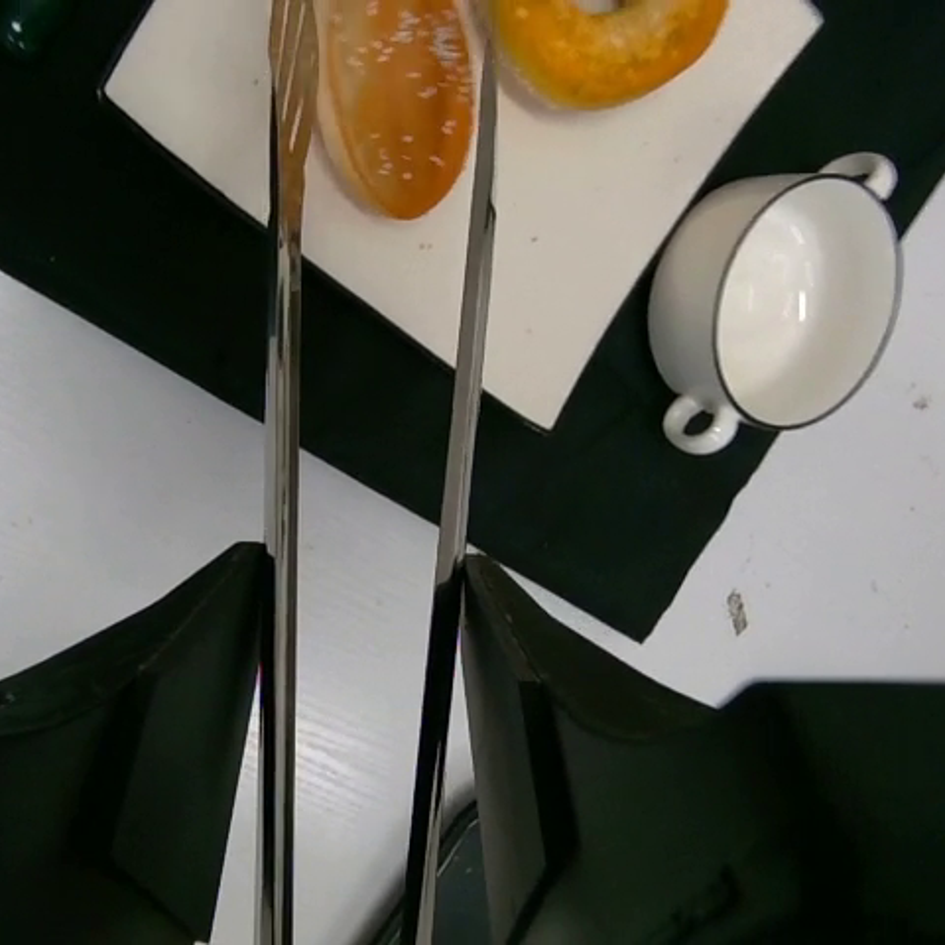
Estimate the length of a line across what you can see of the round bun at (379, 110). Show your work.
Actual size: about 5.2 cm
Endpoints: (317, 110), (473, 110)
Apparent size = 473 - 317 = 156 px
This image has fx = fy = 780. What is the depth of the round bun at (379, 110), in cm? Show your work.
Distance = focal length * actual size / apparent size = 780 * 5.2 / 156 = 26.0 cm
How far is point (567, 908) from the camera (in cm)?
6.8
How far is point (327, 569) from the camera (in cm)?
33.6
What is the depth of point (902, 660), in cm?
52.1
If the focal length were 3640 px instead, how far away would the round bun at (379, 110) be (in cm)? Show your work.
Distance = focal length * actual size / apparent size = 3640 * 5.2 / 156 = 121.3 cm
